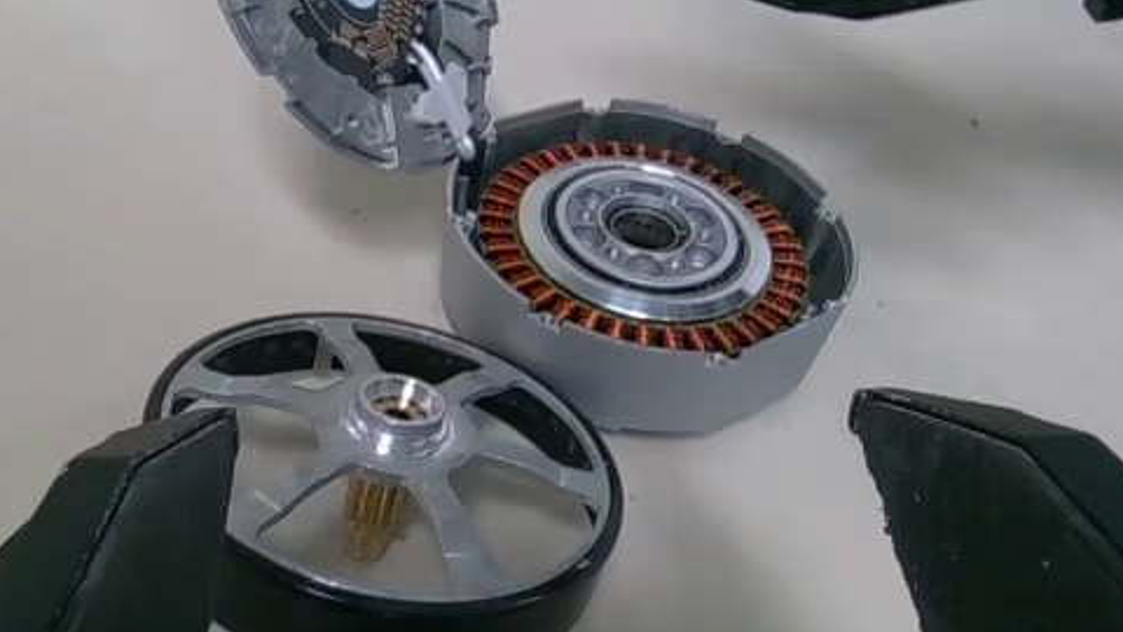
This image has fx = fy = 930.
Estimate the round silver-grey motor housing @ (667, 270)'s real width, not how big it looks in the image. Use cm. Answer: 8.5 centimetres
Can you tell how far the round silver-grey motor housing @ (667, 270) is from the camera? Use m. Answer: 0.190 metres
